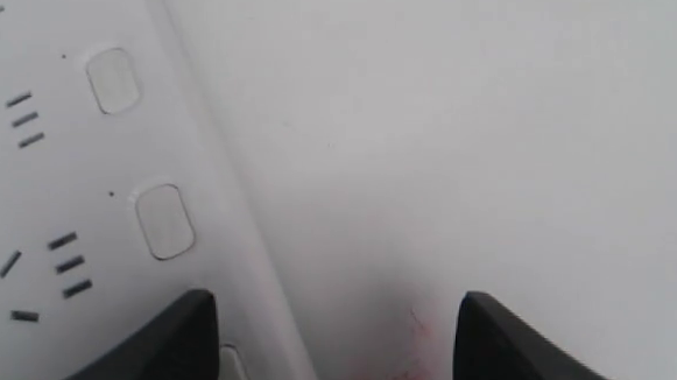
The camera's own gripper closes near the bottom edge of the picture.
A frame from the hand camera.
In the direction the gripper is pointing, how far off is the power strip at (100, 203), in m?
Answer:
approx. 0.033 metres
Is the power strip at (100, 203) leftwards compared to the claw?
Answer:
yes
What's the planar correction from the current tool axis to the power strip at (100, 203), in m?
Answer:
left by 0.057 metres, then up by 0.024 metres
